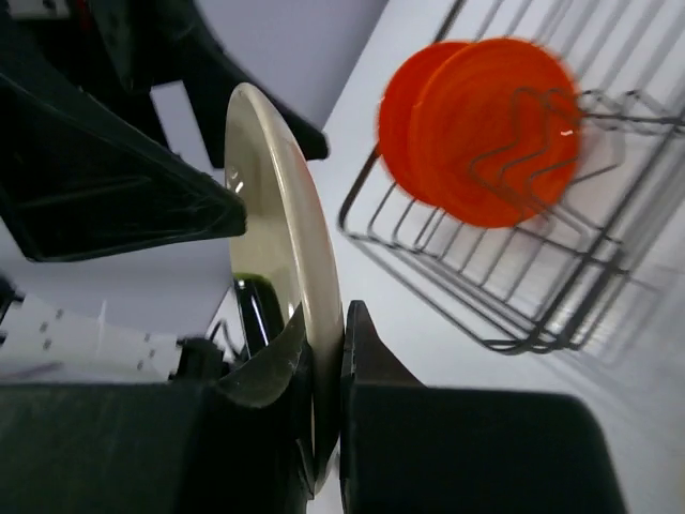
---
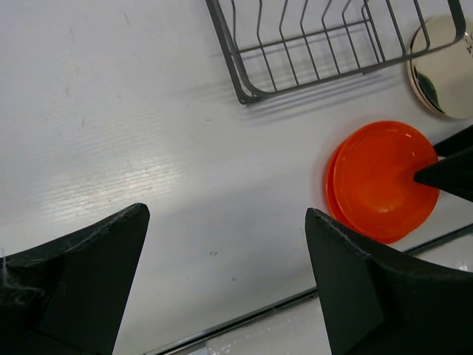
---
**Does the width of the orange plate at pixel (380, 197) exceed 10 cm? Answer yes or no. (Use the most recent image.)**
yes

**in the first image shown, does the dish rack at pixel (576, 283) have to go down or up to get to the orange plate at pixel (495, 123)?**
up

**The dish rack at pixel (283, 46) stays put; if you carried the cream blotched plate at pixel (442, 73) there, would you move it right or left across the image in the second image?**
left

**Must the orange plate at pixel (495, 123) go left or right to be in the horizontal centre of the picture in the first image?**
left

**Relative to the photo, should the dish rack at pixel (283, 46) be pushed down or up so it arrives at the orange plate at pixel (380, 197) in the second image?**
down

